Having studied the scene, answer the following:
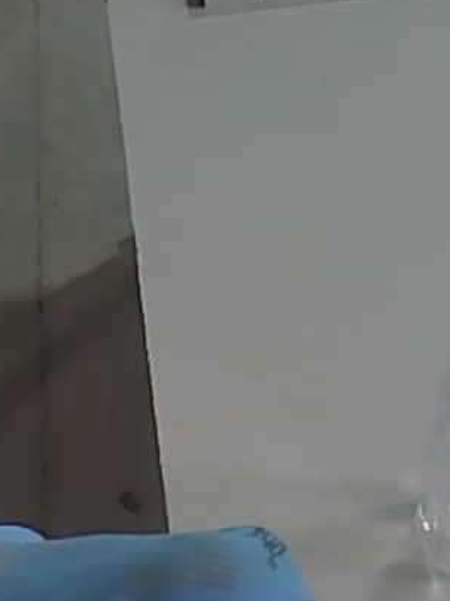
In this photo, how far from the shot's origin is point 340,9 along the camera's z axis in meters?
0.97

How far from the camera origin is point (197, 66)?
3.322 feet

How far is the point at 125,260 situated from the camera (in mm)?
1837

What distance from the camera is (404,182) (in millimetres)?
1013

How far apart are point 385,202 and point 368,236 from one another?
0.146ft

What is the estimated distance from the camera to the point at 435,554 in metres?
0.56

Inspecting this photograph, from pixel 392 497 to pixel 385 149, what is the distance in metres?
0.51

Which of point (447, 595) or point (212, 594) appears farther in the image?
point (447, 595)

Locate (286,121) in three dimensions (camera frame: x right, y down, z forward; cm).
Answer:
(6.8, -19.3, 102.7)

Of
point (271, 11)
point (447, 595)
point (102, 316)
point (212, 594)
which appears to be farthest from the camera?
point (102, 316)

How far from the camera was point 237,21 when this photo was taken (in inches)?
38.50

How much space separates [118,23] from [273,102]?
0.601 ft

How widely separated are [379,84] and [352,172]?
0.10m

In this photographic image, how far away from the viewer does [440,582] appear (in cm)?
55.3

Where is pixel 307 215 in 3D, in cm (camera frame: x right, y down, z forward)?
(9.3, -9.5, 105.9)

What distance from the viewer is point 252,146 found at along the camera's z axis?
1048 mm

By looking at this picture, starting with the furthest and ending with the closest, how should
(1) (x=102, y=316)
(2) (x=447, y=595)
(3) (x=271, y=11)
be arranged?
(1) (x=102, y=316) > (3) (x=271, y=11) > (2) (x=447, y=595)

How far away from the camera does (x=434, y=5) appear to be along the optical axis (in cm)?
96.8

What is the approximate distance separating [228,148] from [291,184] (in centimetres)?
7.9

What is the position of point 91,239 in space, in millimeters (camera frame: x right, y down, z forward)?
(-285, -131, 2085)

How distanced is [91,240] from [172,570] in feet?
6.33

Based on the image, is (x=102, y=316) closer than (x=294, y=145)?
No

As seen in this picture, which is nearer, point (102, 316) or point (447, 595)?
point (447, 595)
